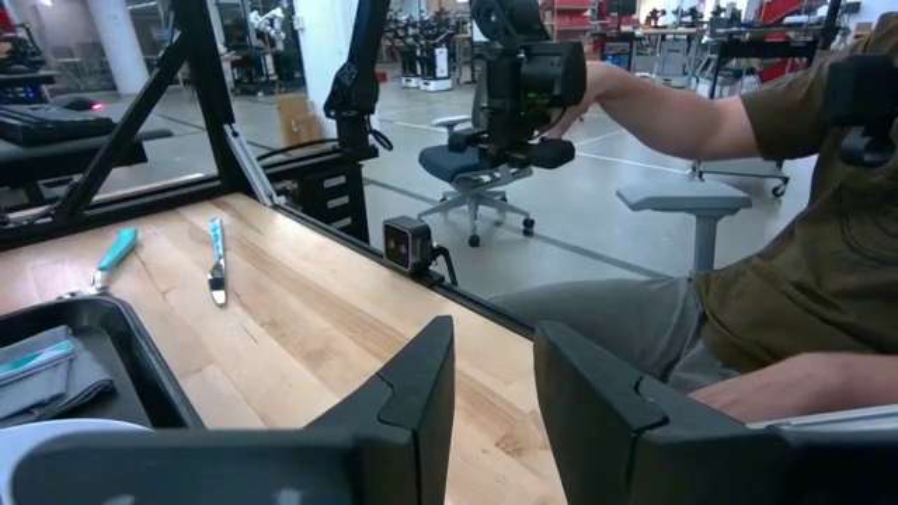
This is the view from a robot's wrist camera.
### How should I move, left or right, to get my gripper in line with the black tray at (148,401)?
Left.

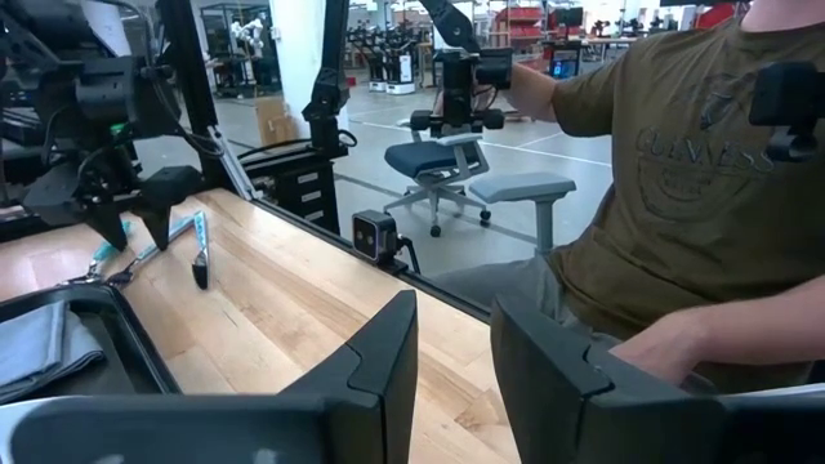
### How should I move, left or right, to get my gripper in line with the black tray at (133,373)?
Left.

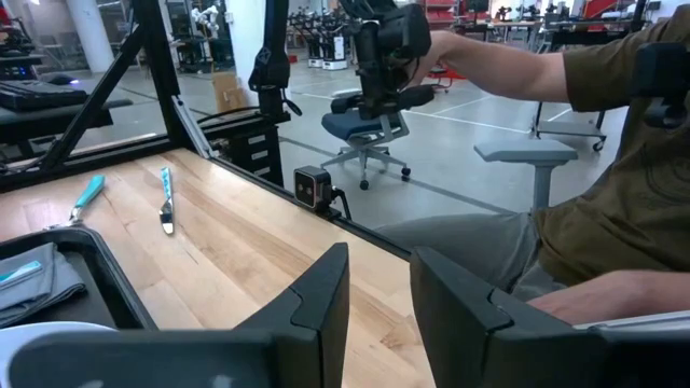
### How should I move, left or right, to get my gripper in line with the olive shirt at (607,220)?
Right.

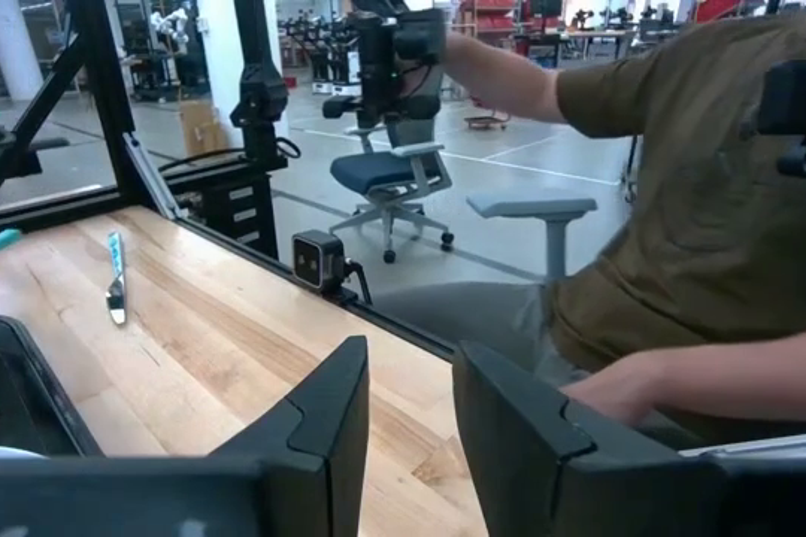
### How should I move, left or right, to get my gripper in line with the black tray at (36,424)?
Left.

